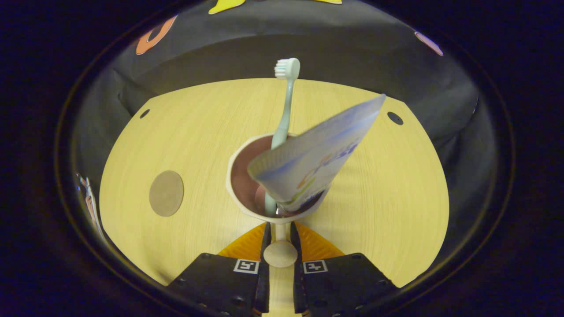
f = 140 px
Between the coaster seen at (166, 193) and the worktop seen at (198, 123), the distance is 8.1 inches.
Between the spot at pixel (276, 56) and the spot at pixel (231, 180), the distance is 15.8 inches.
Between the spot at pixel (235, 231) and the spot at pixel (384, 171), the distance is 11.5 inches.
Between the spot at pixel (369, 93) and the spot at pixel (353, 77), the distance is 3.9 inches.
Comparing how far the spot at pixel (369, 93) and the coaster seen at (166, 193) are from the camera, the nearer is the coaster seen at (166, 193).
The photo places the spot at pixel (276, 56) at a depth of 11.5 inches.
